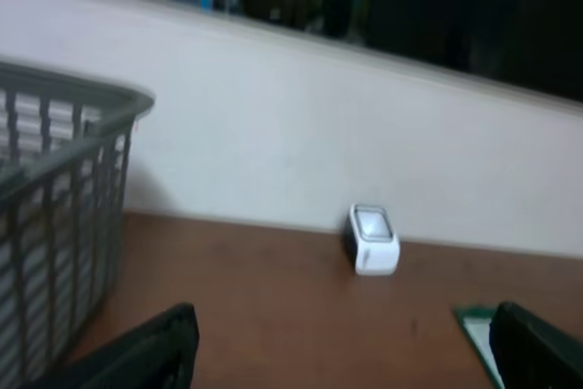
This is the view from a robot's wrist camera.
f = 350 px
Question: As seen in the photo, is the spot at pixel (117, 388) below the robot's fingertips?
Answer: yes

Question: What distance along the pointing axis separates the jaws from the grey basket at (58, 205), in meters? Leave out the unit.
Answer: 0.176

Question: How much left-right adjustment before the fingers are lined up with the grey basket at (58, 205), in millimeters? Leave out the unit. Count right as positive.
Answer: -228

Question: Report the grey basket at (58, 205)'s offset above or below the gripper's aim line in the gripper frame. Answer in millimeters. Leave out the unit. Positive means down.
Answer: 59

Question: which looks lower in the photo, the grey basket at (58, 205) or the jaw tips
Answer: the jaw tips

